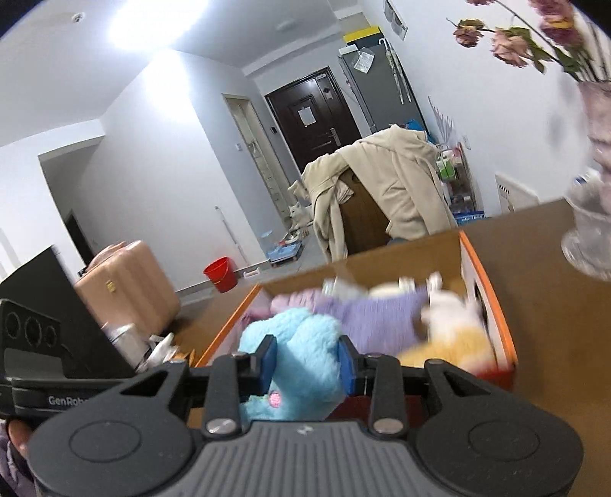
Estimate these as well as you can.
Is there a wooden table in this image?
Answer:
yes
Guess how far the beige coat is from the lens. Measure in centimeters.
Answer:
Roughly 95 cm from the viewpoint.
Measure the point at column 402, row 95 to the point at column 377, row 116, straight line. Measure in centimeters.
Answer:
It comes to 34 cm.
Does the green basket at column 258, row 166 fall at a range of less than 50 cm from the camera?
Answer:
I can't spot any green basket.
